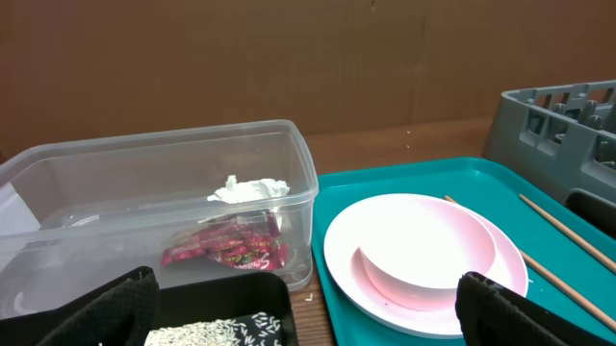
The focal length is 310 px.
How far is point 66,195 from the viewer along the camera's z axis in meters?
0.39

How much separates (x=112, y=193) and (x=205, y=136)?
0.14 meters

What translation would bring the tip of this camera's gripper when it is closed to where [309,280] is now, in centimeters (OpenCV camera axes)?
(0.1, 6.9, 20.6)

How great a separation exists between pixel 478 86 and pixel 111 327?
2.373 ft

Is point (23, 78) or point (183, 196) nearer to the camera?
point (183, 196)

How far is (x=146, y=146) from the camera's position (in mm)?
383

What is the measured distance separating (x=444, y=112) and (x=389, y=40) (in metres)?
0.20

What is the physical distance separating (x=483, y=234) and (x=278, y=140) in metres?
0.25

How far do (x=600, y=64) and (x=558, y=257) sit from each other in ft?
1.95

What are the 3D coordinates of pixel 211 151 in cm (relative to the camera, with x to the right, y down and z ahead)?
(-12.5, -2.9, 40.0)

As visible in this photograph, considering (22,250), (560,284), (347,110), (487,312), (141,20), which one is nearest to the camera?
(487,312)

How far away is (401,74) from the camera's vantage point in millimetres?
600

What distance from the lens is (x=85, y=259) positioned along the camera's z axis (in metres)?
0.24

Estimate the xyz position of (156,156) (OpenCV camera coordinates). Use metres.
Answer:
(-0.192, -0.022, 0.391)

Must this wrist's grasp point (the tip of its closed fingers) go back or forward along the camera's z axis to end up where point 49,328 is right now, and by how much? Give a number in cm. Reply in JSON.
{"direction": "back", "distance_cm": 3.6}

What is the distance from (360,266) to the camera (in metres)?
0.30

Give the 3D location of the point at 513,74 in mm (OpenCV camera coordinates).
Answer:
(421, -205, 638)

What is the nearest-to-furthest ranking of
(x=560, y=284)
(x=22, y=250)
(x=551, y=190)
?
(x=22, y=250) < (x=560, y=284) < (x=551, y=190)

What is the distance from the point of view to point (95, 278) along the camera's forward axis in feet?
0.83

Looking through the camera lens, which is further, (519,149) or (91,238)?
(519,149)

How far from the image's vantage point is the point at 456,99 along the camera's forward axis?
64.4 cm

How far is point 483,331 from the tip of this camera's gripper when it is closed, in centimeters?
5.0

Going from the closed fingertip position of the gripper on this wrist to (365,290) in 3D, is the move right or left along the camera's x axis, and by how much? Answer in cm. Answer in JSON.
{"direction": "right", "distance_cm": 5.1}

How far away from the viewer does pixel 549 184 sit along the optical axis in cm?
41.0

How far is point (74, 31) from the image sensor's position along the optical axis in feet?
1.60

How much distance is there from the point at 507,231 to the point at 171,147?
1.354 feet

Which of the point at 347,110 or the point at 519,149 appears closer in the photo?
the point at 519,149
